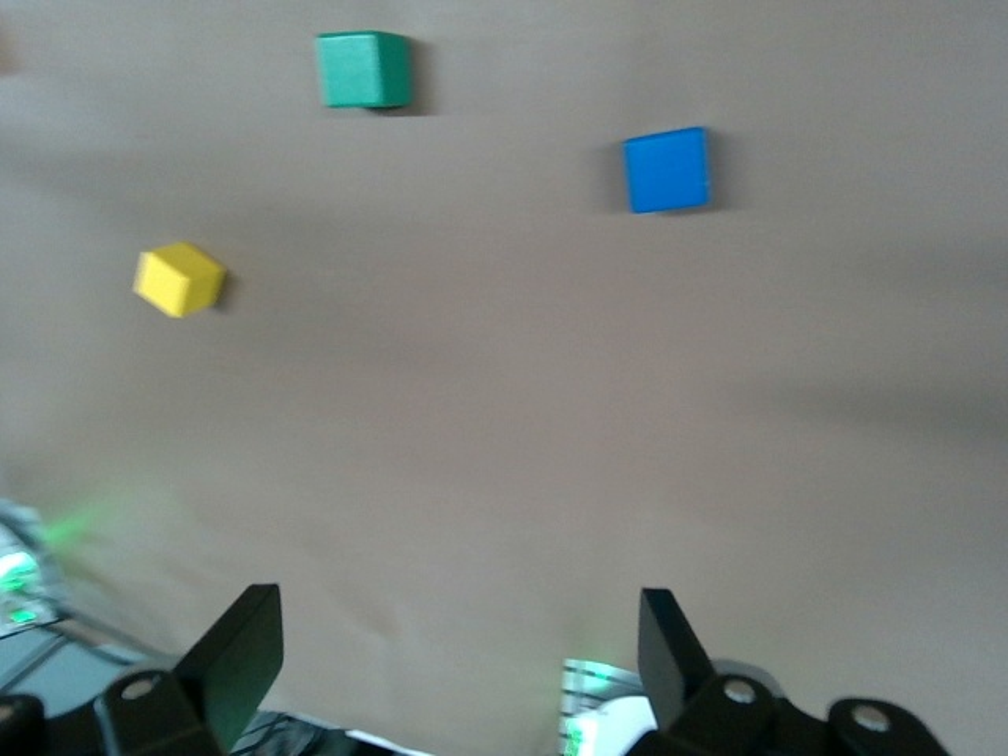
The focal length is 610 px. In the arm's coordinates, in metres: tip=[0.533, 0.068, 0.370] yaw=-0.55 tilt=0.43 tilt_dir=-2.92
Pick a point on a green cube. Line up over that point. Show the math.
Green cube: at (364, 70)
Spot straight below the gripper: (634, 277)
Error right in the picture ~ -0.197 m
Error up in the picture ~ 0.153 m
Picture right, in the arm's axes = (cos(yaw), sin(yaw)) = (cos(-0.55), sin(-0.55)) = (0.853, -0.523)
Picture up, in the arm's axes = (-sin(yaw), cos(yaw)) = (0.523, 0.853)
Move = error right * picture right + error up * picture up = -0.197 * (0.853, -0.523) + 0.153 * (0.523, 0.853) = (-0.088, 0.234) m
Target = tip + move = (0.533, 0.068) + (-0.088, 0.234) = (0.445, 0.302) m
Length of the move = sqrt((-0.088)**2 + 0.234**2) = 0.250 m
Lined up before moving (within 0.02 m)? 0.250 >= 0.02, so no
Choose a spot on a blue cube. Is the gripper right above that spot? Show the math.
Blue cube: at (667, 169)
Spot straight below the gripper: (634, 277)
Error right in the picture ~ 0.022 m
Error up in the picture ~ 0.087 m
Picture right, in the arm's axes = (cos(yaw), sin(yaw)) = (cos(-0.55), sin(-0.55)) = (0.853, -0.523)
Picture up, in the arm's axes = (-sin(yaw), cos(yaw)) = (0.523, 0.853)
Move = error right * picture right + error up * picture up = 0.022 * (0.853, -0.523) + 0.087 * (0.523, 0.853) = (0.064, 0.063) m
Target = tip + move = (0.533, 0.068) + (0.064, 0.063) = (0.597, 0.131) m
Length of the move = sqrt(0.064**2 + 0.063**2) = 0.090 m
Lined up (within 0.02 m)? 0.090 >= 0.02, so no
